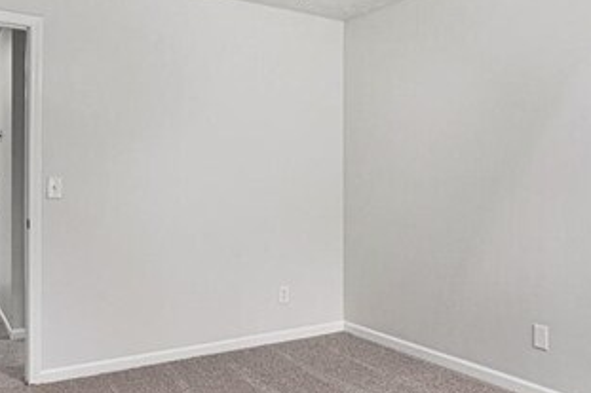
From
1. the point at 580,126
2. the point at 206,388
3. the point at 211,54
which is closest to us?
the point at 580,126

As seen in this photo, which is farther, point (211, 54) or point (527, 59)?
point (211, 54)

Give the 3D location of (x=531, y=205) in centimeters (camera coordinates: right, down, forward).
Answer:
(124, 5, 317)

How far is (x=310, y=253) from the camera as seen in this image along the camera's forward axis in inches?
176

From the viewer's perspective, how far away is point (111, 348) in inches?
148

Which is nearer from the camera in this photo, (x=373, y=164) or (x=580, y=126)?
(x=580, y=126)

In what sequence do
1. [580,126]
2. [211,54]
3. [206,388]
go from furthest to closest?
[211,54] → [206,388] → [580,126]

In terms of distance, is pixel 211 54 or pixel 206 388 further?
pixel 211 54

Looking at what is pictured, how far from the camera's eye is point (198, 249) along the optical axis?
4033 mm

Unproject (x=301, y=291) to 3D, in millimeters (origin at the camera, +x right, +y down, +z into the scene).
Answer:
(51, 672, 4434)

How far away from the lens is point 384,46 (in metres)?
4.16

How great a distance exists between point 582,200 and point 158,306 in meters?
2.51

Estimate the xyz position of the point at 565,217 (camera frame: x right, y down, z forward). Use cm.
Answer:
(135, 10, 300)

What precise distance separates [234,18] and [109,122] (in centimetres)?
109

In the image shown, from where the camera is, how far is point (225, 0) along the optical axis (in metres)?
4.06

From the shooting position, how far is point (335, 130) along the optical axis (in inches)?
180

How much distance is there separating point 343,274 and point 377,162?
36.1 inches

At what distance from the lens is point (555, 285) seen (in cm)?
305

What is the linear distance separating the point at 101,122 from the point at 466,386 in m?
2.55

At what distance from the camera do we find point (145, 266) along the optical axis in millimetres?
3845

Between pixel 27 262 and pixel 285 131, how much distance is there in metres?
1.82

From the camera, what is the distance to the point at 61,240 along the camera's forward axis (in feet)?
11.8

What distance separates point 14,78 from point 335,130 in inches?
94.3
